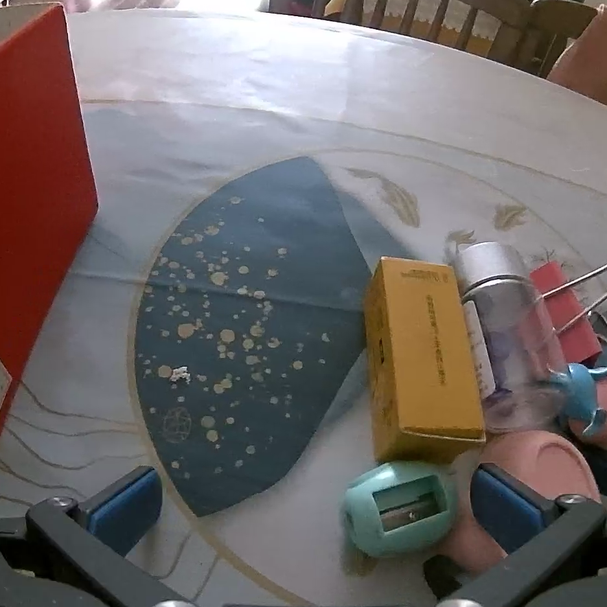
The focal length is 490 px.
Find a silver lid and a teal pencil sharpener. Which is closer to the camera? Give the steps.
Silver lid: at (479, 263), depth ≈ 18.3 cm
Teal pencil sharpener: at (400, 506), depth ≈ 14.8 cm
Comparison: 14.8 < 18.3
Closer: teal pencil sharpener
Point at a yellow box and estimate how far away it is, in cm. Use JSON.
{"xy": [425, 401], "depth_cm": 15.1}
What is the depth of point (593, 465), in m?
0.172
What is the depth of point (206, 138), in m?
0.252
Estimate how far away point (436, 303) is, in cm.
17.1
